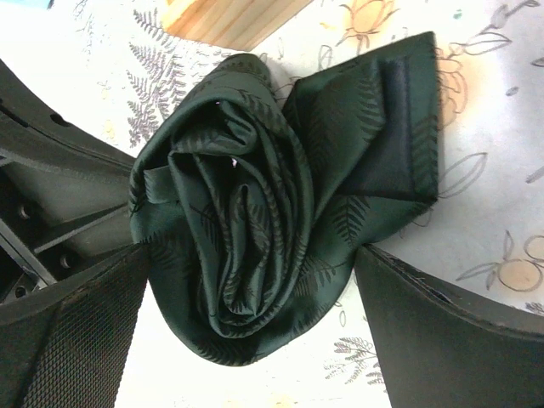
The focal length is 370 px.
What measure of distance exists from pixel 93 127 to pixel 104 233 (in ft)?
0.532

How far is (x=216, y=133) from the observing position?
0.121 meters

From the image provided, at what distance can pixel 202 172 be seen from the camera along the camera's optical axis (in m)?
0.125

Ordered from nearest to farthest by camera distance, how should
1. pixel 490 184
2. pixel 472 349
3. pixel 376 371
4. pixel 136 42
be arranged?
1. pixel 472 349
2. pixel 490 184
3. pixel 376 371
4. pixel 136 42

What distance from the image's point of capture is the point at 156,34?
0.725ft

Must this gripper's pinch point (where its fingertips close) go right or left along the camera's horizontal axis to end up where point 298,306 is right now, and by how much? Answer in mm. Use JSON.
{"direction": "right", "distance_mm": 19}

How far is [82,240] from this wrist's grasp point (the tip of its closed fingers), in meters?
0.081

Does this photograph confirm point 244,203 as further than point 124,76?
No

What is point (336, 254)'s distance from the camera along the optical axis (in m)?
0.145

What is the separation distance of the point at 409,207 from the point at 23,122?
0.503 feet

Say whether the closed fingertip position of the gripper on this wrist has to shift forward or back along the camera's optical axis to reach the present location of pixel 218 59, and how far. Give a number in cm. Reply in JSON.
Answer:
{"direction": "forward", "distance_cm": 4.2}

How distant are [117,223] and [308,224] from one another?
3.44 inches

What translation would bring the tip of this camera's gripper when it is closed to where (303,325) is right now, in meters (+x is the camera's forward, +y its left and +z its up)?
(0.004, -0.021, -0.030)

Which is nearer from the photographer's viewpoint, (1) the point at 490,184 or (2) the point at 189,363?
(1) the point at 490,184

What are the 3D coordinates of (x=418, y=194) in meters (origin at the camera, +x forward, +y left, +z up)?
(0.131, -0.051, 0.003)

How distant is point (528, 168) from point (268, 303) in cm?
9.6

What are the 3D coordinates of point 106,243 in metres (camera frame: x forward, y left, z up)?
(0.166, 0.077, -0.018)

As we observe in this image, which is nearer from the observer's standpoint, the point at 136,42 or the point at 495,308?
the point at 495,308

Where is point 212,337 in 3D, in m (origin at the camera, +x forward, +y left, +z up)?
(0.150, 0.025, -0.055)

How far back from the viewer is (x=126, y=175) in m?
0.152

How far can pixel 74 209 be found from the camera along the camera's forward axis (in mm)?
156

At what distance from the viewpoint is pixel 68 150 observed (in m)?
0.147

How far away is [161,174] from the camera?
0.128 m

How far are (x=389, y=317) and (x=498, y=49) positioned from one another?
0.294ft

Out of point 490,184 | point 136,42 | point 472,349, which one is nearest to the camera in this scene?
point 472,349

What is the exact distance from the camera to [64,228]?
0.156m

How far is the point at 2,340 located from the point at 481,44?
0.147 m
